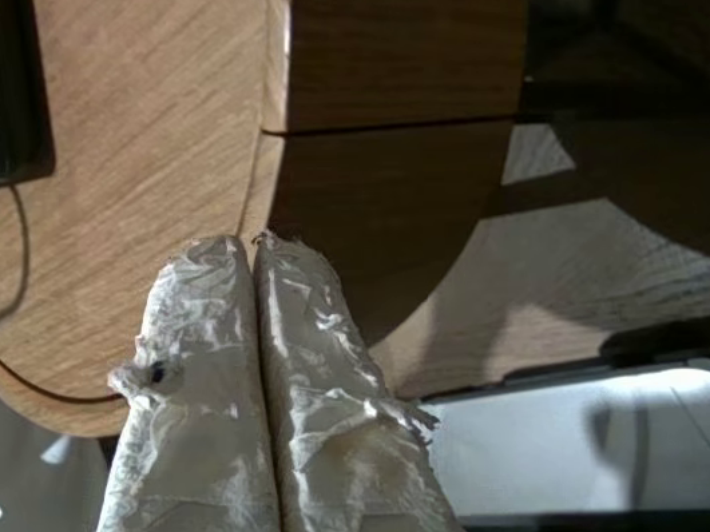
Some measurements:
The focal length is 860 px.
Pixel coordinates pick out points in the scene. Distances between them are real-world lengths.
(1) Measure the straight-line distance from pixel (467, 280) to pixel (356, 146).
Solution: Approx. 78.5 cm
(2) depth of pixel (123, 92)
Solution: Approx. 36.6 cm
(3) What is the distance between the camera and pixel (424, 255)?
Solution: Approx. 43.1 cm
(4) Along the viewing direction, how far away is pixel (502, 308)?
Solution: Approx. 108.4 cm
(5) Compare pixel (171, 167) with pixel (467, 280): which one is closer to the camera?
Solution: Pixel (171, 167)
